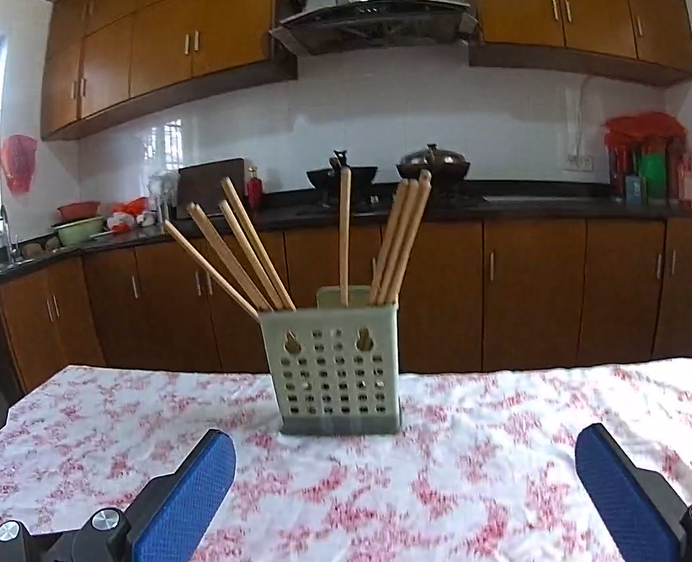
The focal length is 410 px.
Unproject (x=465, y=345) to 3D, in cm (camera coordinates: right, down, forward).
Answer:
(47.8, 25.6, 158.4)

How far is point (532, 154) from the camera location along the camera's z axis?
1881 mm

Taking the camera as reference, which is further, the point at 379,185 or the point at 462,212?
the point at 379,185

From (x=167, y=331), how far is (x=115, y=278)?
38.7 cm

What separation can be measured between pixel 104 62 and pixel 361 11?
1.459 metres

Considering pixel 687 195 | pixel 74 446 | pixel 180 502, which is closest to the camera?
pixel 180 502

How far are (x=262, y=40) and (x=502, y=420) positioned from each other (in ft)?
6.050

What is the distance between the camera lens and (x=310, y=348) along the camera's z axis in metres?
0.391

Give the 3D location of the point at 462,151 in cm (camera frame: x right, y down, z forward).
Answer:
(57.3, -66.4, 194.9)

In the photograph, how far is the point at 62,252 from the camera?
5.628 feet

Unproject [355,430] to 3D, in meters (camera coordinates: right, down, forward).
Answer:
(0.007, 0.157, 0.413)

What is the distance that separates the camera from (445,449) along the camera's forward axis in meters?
0.374

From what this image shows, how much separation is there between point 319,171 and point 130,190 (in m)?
1.435

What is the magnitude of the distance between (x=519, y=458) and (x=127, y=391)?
21.16 inches

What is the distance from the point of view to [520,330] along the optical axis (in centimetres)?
153.0

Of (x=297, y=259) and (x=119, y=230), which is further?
(x=119, y=230)

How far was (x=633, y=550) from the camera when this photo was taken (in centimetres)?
5.7

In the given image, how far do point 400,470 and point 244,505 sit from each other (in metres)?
0.149

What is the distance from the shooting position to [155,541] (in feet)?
0.219

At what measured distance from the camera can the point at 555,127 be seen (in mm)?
1824

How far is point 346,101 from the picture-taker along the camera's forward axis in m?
1.997

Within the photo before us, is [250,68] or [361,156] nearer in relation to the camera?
[250,68]

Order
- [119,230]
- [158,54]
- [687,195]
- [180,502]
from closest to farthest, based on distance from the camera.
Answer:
[180,502] → [687,195] → [158,54] → [119,230]
